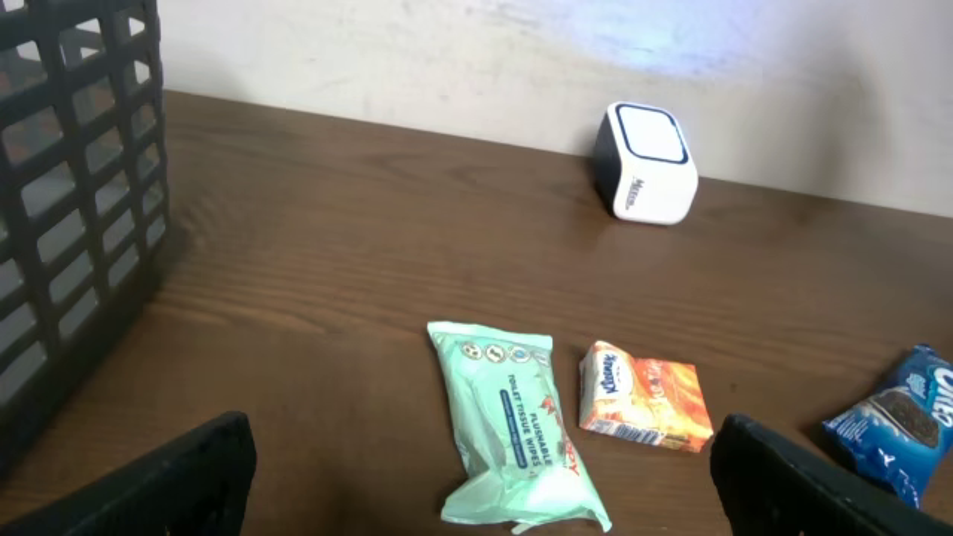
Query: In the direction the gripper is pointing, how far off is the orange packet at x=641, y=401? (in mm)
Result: 153
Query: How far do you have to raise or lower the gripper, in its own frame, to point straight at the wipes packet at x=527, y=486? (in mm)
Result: down: 124
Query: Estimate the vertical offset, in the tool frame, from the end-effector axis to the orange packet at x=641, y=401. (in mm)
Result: down: 124
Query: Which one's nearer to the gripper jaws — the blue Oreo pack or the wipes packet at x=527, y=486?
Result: wipes packet
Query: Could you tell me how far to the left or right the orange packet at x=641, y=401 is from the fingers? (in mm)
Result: right: 96
